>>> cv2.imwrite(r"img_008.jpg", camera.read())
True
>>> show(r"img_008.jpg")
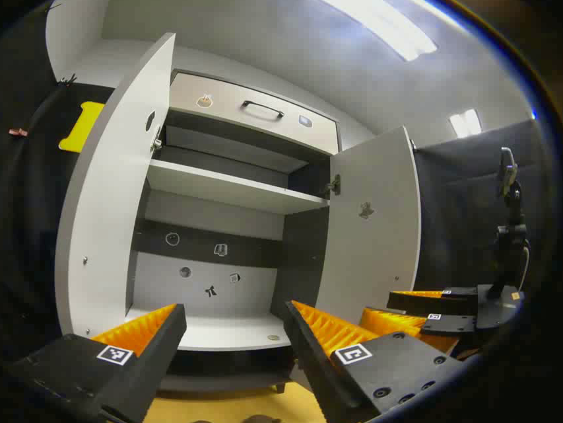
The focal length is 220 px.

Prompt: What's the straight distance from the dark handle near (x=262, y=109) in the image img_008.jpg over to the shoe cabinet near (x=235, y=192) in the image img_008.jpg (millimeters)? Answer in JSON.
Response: {"value_mm": 272}

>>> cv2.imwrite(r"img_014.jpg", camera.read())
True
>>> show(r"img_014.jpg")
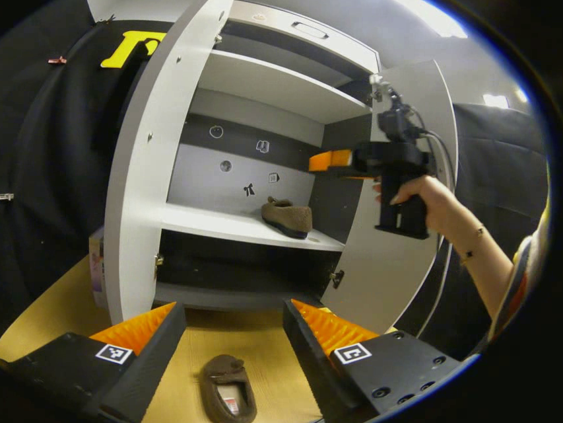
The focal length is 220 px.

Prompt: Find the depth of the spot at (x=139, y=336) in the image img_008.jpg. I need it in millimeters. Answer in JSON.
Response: {"value_mm": 79}

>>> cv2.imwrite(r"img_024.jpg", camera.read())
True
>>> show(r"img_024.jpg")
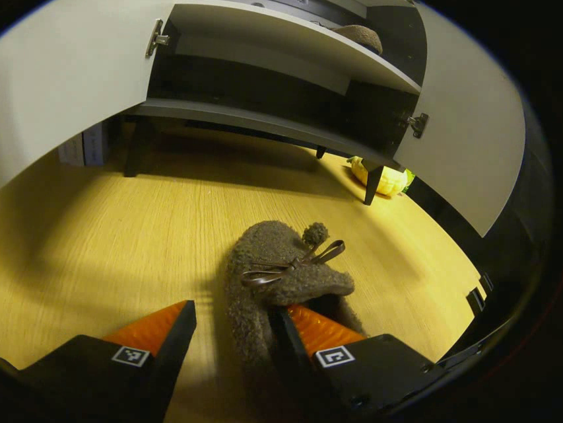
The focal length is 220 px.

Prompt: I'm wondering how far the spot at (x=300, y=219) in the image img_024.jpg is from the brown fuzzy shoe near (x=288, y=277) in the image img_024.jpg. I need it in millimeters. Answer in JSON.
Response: {"value_mm": 184}

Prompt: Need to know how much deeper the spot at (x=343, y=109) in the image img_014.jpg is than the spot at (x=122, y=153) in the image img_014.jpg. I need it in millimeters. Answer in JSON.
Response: {"value_mm": 425}

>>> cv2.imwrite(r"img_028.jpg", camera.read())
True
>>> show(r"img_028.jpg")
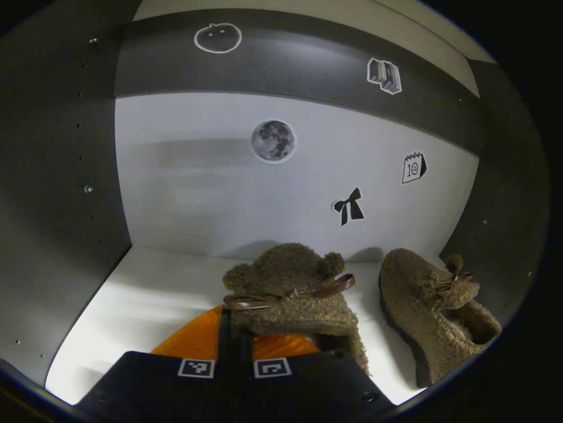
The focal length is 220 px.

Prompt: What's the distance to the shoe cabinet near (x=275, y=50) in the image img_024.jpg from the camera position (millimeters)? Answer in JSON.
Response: {"value_mm": 391}

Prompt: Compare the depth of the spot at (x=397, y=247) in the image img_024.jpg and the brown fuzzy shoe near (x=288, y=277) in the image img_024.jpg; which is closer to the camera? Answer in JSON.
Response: {"value": "brown fuzzy shoe near (x=288, y=277) in the image img_024.jpg"}

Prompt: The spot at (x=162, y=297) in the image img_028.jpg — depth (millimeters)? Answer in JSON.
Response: {"value_mm": 167}

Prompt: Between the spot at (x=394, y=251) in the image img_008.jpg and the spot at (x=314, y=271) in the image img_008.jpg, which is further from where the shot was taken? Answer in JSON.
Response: {"value": "spot at (x=314, y=271) in the image img_008.jpg"}

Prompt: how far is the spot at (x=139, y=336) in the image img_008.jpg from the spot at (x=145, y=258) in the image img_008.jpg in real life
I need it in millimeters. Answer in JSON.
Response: {"value_mm": 589}

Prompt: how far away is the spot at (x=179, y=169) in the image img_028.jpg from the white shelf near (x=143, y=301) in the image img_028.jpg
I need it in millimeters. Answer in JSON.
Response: {"value_mm": 154}

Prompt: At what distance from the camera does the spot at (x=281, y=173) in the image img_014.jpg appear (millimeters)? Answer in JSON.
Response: {"value_mm": 732}

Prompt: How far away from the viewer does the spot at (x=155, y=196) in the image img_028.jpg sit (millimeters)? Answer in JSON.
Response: {"value_mm": 193}

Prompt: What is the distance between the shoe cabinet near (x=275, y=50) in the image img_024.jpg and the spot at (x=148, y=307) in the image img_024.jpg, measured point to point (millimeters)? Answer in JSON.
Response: {"value_mm": 622}

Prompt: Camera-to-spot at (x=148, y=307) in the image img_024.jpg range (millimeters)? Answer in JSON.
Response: {"value_mm": 133}

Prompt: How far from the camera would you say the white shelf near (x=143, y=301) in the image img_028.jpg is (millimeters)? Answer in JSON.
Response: {"value_mm": 153}

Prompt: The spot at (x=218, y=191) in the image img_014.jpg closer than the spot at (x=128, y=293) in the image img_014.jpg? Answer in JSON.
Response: {"value": false}

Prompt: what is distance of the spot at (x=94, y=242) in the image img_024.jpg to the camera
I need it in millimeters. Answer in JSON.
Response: {"value_mm": 152}

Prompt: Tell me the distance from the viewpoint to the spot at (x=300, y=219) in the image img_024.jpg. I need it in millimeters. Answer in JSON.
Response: {"value_mm": 317}

